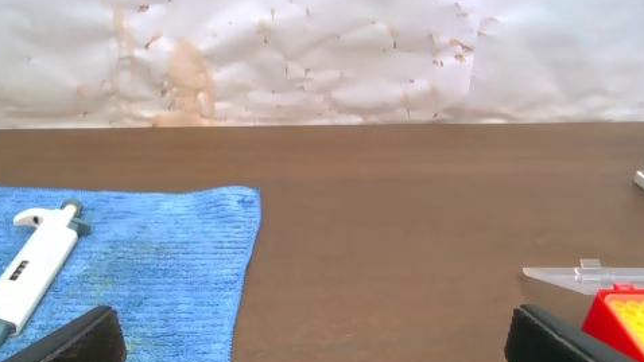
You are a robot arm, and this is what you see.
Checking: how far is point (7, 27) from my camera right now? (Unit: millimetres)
526 millimetres

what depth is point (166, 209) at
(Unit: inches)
16.7 inches

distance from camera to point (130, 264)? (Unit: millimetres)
357 millimetres

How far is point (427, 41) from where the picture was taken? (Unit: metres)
0.591 metres

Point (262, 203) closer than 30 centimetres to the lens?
no

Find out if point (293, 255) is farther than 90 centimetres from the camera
no

